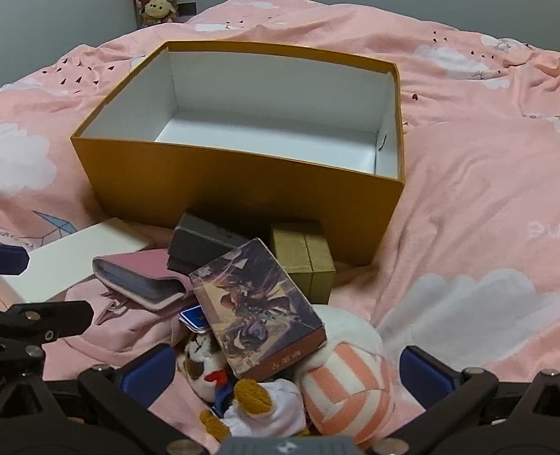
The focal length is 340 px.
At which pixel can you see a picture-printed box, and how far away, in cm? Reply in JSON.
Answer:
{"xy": [257, 310], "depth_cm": 21.1}

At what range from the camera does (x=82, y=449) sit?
0.152 ft

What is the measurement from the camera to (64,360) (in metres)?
0.20

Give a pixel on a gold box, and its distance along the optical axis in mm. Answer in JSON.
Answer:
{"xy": [304, 254], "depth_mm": 264}

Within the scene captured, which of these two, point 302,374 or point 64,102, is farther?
point 64,102

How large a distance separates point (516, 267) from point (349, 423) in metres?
0.16

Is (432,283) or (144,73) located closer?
(432,283)

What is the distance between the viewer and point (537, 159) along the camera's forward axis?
1.005 ft

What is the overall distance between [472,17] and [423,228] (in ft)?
6.46

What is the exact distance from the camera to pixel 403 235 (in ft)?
0.96

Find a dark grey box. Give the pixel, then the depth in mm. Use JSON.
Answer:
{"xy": [206, 240], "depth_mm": 261}

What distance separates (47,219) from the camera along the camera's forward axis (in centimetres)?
29.3

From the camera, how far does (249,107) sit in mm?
472

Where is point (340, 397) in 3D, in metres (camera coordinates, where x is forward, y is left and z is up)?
(0.183, -0.035, -0.097)

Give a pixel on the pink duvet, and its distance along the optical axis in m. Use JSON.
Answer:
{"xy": [505, 184], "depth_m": 0.274}

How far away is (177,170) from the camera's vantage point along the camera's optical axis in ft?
0.95

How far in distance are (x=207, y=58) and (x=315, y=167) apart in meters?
0.28

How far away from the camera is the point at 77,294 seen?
239mm

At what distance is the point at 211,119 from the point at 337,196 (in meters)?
0.28

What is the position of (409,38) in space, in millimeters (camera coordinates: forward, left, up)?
(632, -271, 413)

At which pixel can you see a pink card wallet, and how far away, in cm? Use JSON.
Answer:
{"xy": [141, 277], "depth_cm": 24.4}

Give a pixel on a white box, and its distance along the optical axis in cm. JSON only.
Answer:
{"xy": [71, 254], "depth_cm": 27.7}

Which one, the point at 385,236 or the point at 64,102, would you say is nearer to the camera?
the point at 385,236
